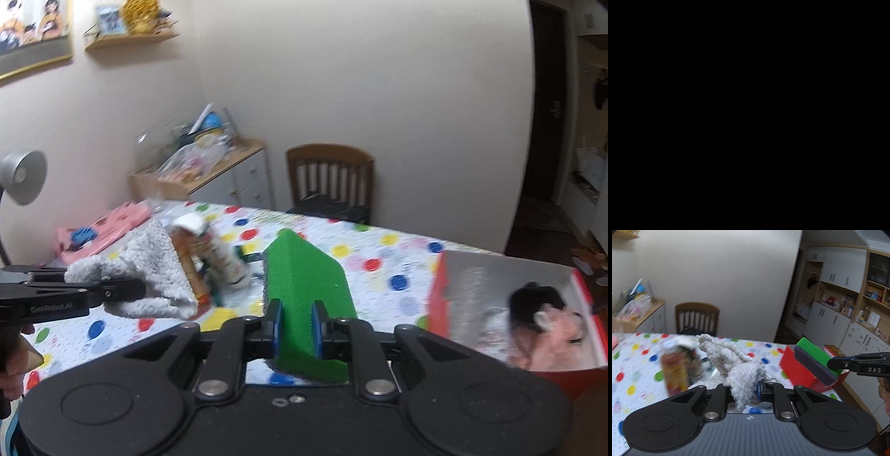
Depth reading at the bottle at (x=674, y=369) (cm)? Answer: approximately 25.2 centimeters
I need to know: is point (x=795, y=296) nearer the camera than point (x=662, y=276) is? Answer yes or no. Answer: no
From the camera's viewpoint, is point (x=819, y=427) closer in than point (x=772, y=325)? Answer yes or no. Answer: yes
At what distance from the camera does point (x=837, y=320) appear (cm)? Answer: approximately 177.8 centimeters
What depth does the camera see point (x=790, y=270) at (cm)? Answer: approximately 116.0 centimeters
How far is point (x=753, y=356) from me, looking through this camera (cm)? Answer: approximately 58.4 centimeters
